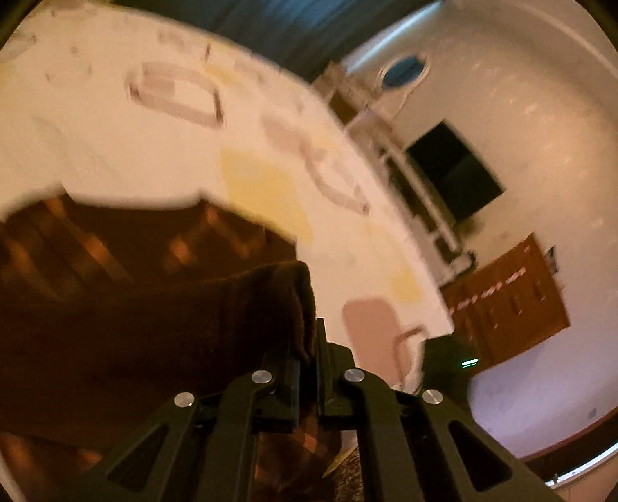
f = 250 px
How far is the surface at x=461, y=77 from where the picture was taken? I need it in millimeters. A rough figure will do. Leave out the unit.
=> 1711
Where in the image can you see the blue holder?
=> no blue holder in view
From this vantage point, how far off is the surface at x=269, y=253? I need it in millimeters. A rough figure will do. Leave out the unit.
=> 324
